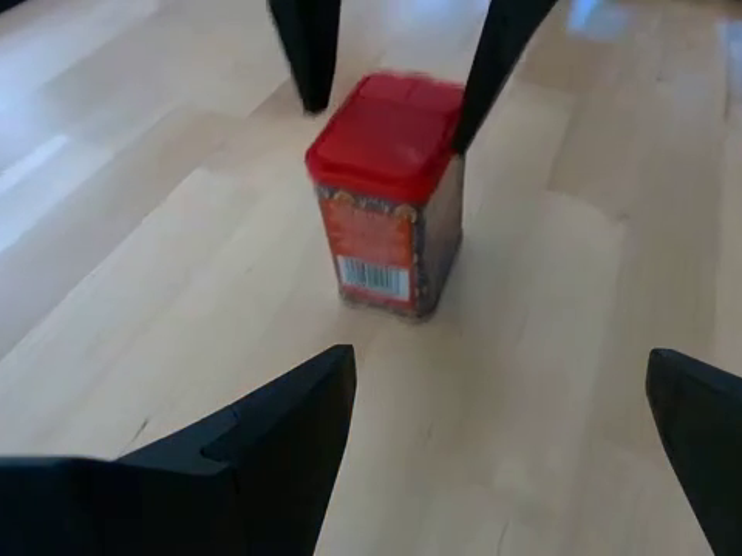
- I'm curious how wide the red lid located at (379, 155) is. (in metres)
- I'd put it at 0.044 m.
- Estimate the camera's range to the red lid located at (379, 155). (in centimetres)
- That's 16.7 cm.
